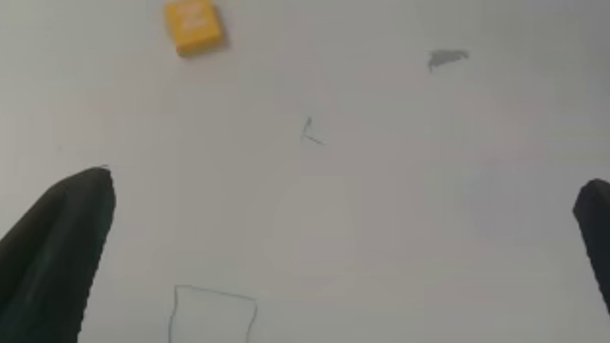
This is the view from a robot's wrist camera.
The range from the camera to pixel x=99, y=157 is 39 cm.
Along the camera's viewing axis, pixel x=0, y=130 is 39 cm out.
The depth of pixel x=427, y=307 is 39 cm.
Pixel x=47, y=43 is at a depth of 40 cm.
